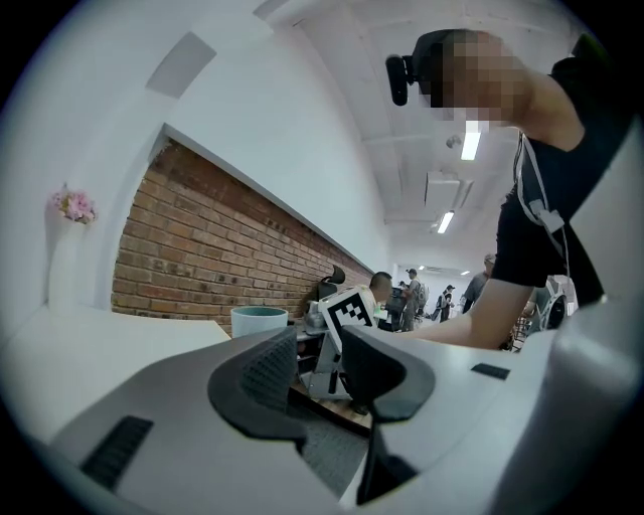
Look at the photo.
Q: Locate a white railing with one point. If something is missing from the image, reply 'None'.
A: None
